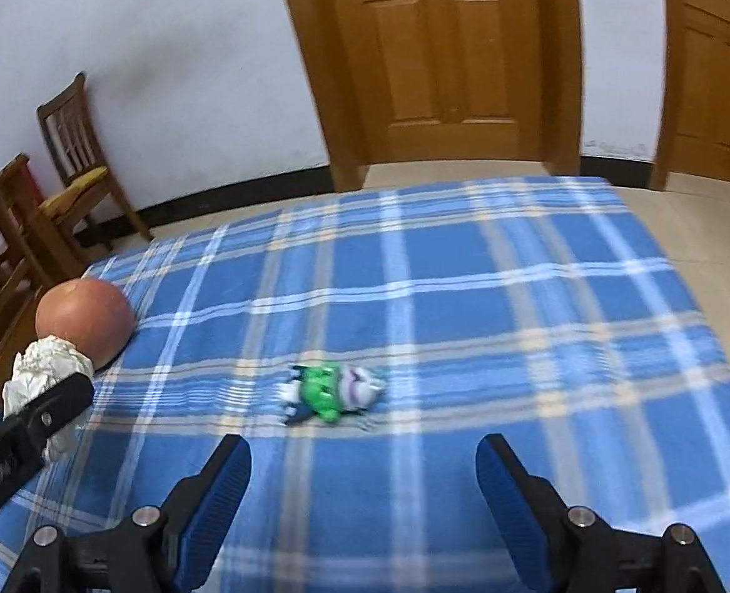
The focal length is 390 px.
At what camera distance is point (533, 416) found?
149 mm

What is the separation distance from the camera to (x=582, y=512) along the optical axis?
6.7 centimetres

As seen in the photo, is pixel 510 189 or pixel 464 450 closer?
pixel 464 450

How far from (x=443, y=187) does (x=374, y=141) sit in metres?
1.425

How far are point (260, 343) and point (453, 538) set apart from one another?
147 millimetres

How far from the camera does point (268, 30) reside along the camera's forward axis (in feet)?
3.584

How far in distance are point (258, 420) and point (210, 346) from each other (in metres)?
0.068

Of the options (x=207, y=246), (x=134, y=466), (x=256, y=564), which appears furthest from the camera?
(x=207, y=246)

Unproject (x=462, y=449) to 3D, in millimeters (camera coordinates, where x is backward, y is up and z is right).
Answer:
(-146, -62, 41)

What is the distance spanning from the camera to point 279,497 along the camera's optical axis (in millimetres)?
145

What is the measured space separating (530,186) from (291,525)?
0.287 m

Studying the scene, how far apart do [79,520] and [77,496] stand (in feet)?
0.055

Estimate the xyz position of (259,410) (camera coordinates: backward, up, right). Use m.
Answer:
(-0.180, -0.056, -0.052)

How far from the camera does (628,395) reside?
0.143 metres

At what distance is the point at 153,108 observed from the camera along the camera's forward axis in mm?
1295

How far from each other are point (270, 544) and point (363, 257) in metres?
0.179

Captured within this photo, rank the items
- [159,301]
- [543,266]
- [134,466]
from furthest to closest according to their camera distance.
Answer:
[159,301]
[543,266]
[134,466]

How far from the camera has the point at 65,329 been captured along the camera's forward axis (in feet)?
0.644

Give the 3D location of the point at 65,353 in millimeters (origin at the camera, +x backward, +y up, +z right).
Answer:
(-146, -23, -148)

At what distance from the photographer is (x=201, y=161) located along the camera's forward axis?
1.484m

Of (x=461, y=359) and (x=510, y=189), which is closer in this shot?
(x=461, y=359)

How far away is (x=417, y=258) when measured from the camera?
24.0 centimetres

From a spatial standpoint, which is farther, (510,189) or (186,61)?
(186,61)
